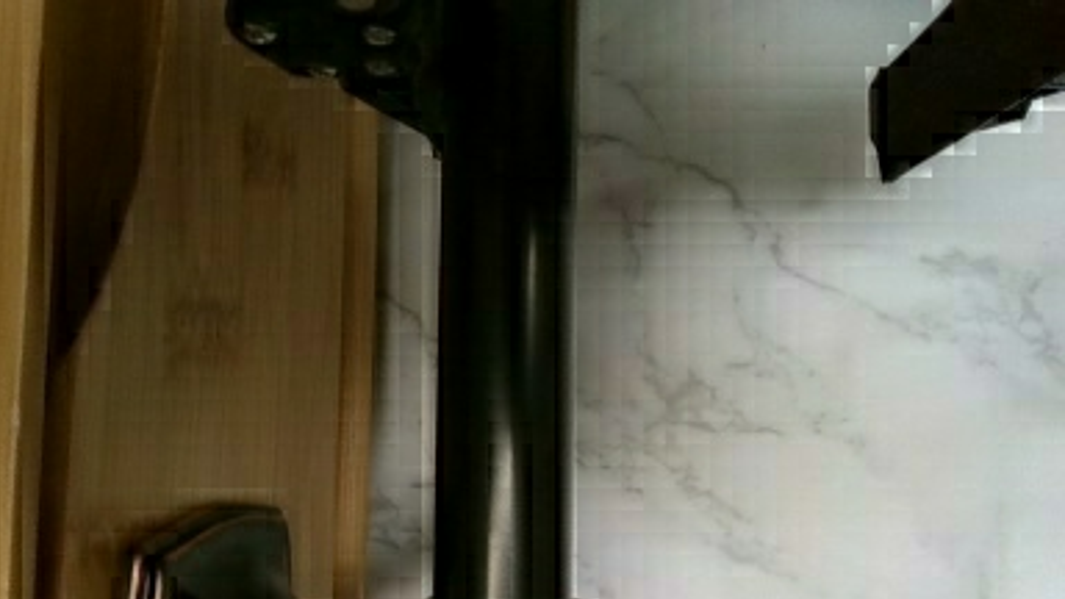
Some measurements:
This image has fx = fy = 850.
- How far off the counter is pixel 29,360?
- 5.2 inches.
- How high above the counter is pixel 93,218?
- 4.7 inches.
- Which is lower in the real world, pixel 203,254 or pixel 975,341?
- Pixel 975,341.
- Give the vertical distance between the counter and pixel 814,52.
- 0.0 inches.
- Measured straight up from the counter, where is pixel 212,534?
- 3.6 inches.
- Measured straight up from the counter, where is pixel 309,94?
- 1.9 inches.
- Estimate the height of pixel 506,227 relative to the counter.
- 3.6 inches.
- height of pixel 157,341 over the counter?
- 4.0 inches.
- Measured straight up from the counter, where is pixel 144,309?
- 4.1 inches.
